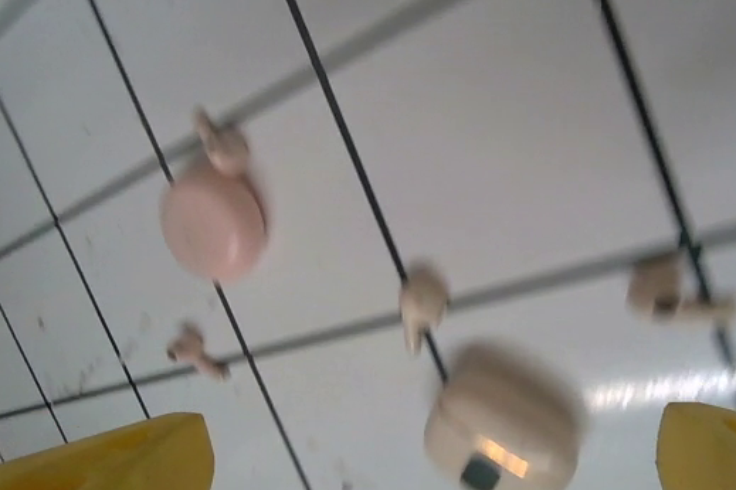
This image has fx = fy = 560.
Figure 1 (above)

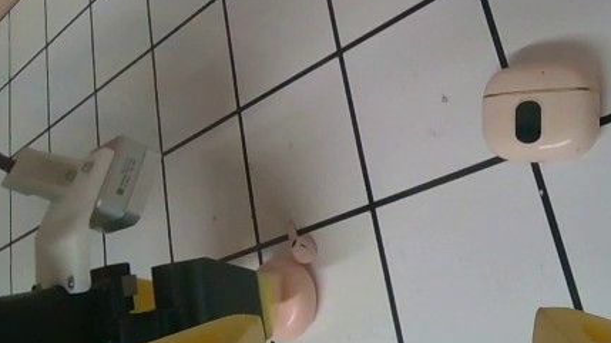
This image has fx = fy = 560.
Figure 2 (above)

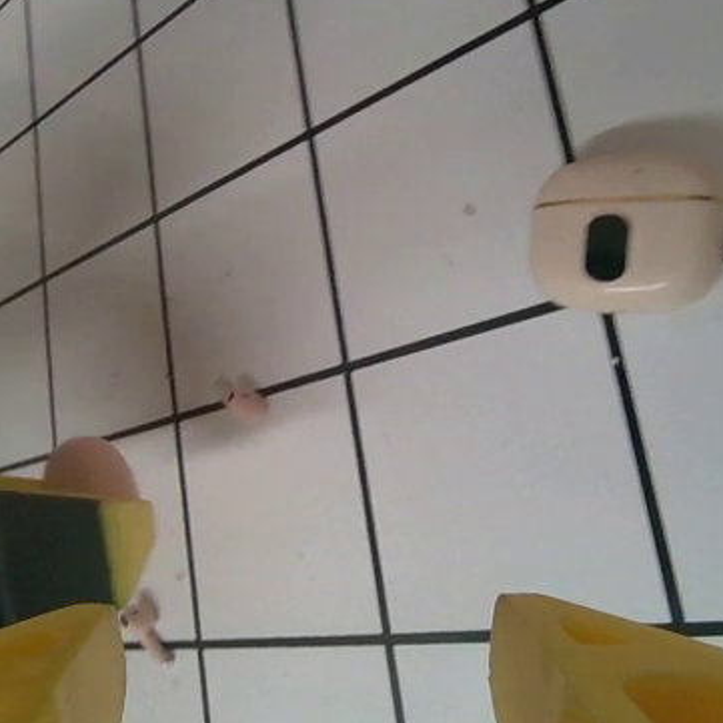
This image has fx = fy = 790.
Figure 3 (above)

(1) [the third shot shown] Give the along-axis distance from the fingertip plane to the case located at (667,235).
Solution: 13.4 centimeters
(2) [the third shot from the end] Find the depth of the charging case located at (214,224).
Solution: 23.4 centimeters
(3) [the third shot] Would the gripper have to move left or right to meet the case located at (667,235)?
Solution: right
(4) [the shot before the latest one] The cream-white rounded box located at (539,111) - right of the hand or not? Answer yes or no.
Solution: yes
